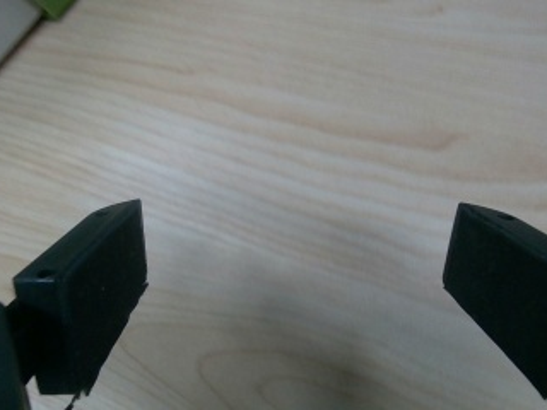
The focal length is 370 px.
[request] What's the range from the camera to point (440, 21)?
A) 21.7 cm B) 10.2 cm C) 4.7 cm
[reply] A) 21.7 cm
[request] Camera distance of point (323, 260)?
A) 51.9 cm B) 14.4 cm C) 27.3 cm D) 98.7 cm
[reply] B) 14.4 cm
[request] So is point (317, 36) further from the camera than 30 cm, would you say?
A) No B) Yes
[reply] A) No
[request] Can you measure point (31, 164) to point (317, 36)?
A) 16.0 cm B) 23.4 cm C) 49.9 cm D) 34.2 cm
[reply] A) 16.0 cm
